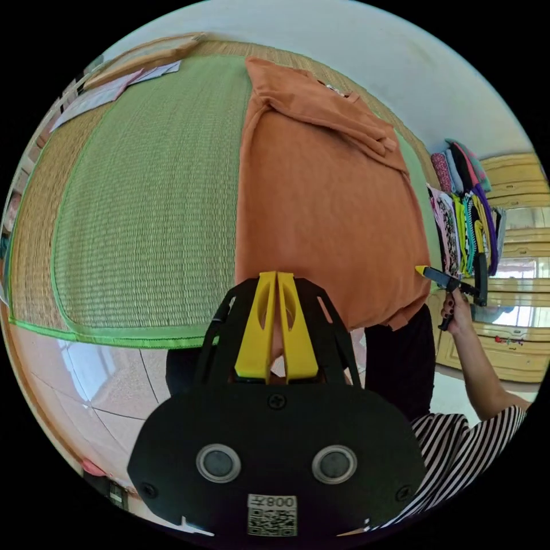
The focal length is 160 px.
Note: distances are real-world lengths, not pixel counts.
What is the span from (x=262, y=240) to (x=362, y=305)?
9.62 inches

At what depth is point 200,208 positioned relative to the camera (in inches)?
8.14

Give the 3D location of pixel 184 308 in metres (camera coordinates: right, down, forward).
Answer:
(-0.125, 0.038, 0.195)

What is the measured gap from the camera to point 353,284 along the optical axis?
294mm

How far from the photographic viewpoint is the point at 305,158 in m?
0.268

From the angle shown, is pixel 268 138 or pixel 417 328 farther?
pixel 417 328

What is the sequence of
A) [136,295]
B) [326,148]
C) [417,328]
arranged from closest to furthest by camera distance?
1. [136,295]
2. [326,148]
3. [417,328]

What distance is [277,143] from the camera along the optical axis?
0.243 meters

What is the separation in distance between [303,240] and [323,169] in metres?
0.178

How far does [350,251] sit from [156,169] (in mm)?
381

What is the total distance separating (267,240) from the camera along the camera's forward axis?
23.3 centimetres

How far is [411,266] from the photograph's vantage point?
1.289 ft

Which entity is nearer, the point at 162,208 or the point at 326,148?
the point at 162,208

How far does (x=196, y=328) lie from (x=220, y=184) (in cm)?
21.8

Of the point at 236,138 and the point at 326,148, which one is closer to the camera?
the point at 236,138

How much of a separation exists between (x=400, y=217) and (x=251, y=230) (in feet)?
1.514

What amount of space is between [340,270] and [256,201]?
186 millimetres

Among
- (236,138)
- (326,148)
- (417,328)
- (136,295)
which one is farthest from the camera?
(417,328)

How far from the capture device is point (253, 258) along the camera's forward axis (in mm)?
220

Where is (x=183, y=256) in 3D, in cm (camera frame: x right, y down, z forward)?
(-12.9, -3.3, 19.7)

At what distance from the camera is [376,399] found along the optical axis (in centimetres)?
4.5

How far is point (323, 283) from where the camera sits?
10.42 inches

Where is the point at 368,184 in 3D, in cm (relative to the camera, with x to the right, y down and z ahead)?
(23.9, -24.8, 33.4)
